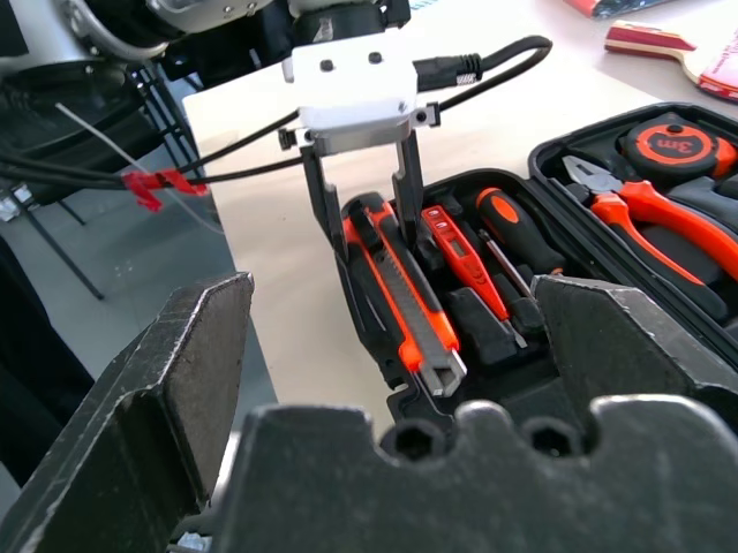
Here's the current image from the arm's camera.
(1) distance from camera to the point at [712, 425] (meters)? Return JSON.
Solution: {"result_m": 0.050}
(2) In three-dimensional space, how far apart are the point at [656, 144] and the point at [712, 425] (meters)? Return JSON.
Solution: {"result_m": 0.298}
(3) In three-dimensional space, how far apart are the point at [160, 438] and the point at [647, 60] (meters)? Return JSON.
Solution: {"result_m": 0.469}
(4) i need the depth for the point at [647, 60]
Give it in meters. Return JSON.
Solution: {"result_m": 0.384}
